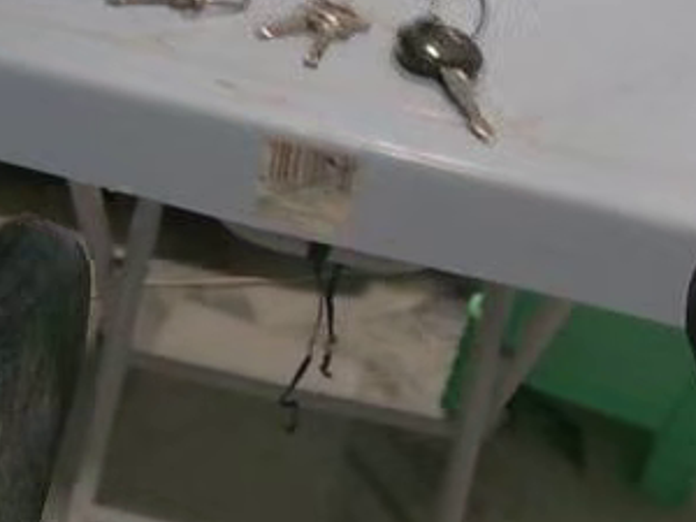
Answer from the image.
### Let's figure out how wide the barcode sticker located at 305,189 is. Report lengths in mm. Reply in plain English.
A grasp on the barcode sticker located at 305,189 requires a jaw opening of about 31 mm.

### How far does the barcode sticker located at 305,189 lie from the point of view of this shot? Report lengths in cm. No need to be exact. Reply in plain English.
In this image, the depth of the barcode sticker located at 305,189 is roughly 31 cm.

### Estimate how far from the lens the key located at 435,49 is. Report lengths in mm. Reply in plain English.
Relative to the camera, the key located at 435,49 sits at a depth of 362 mm.

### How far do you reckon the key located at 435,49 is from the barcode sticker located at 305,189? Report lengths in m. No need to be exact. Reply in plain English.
The key located at 435,49 and the barcode sticker located at 305,189 sit about 0.09 m from each other.

